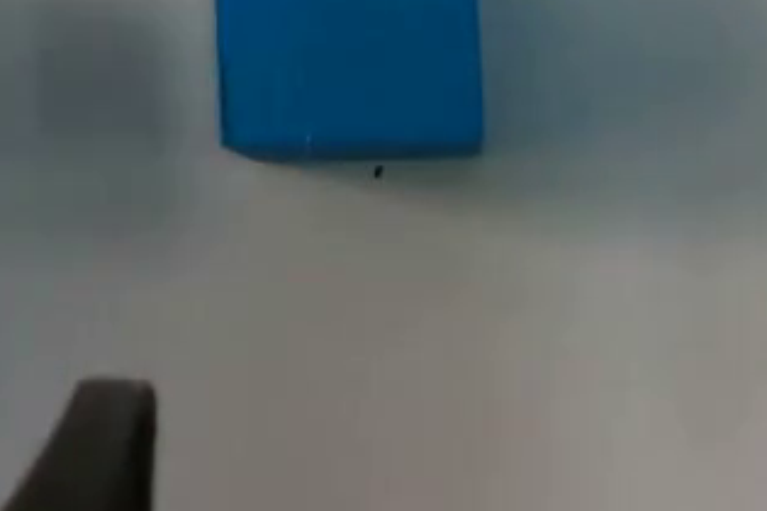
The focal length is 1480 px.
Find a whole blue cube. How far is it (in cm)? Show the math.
Location: (346, 13)
Edge pixels: (218, 27), (476, 14)
Apparent span = sqrt((476 - 218)**2 + (27 - 14)**2) = 258 px
Real span ~ 4.8 cm
Depth = focal length * real span / apparent span = 1480 * 4.8 / 258 = 27.5 cm
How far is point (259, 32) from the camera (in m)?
0.278
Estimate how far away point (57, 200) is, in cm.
33.2
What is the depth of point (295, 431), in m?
0.317
